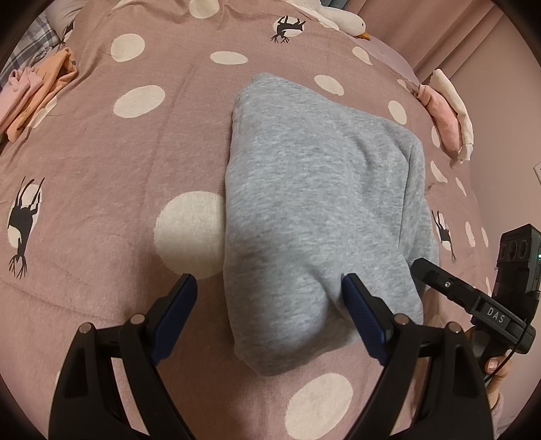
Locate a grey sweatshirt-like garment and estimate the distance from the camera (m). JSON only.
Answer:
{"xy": [321, 189], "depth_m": 0.123}

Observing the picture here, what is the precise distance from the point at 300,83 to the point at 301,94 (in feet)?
0.62

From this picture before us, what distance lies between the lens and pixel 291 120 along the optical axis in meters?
0.14

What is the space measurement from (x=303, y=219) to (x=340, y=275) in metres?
0.04

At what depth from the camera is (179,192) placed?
159 mm

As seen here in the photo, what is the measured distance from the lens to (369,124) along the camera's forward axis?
17.3 cm

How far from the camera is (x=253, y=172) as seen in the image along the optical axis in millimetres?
124

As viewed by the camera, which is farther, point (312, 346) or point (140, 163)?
point (140, 163)

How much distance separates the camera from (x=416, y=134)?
1.306 feet

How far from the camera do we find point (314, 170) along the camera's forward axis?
12.6 cm

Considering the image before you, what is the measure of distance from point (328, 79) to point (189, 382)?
0.49m

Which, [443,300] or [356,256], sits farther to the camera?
[443,300]

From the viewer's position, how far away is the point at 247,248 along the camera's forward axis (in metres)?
0.11

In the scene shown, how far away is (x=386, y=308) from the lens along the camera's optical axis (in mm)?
78

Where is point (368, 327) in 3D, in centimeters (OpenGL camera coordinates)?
(4.2, -4.5, -7.6)

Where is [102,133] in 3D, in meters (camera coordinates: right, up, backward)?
(-0.176, 0.094, -0.151)

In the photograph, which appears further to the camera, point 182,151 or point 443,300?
point 443,300

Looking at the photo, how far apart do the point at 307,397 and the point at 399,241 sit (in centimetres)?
15.6

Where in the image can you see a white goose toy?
[342,18]

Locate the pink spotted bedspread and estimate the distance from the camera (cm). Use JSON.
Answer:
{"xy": [101, 162], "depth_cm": 14.2}
